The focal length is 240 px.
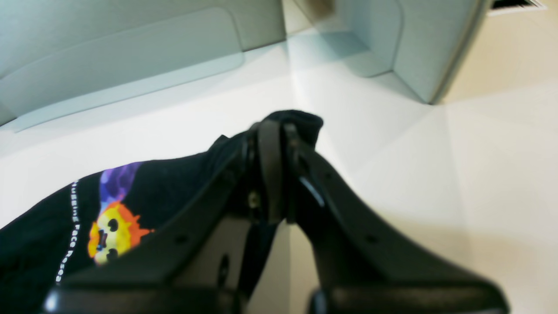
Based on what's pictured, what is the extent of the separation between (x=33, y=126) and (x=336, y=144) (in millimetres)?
606

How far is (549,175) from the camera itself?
0.893 ft

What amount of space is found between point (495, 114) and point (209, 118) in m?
0.442

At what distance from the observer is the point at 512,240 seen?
236 millimetres

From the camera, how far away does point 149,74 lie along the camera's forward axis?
1.690 feet

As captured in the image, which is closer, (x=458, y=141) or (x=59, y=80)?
(x=458, y=141)

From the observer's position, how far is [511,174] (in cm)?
28.1

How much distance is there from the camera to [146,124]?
1.423ft

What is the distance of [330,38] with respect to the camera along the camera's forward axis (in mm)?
519

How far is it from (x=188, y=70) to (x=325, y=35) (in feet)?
1.014

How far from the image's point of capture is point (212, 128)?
403 millimetres

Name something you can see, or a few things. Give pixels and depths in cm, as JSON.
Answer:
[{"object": "cream wall", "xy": [514, 52], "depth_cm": 42.1}]

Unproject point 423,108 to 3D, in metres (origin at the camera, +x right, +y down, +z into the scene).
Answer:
(0.222, -0.076, 0.368)

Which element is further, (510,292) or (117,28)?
(117,28)

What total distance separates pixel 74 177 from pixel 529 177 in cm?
62.5

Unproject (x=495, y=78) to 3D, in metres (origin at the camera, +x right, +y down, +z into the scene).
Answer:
(0.354, -0.129, 0.387)

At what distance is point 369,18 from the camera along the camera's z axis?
43.9 centimetres
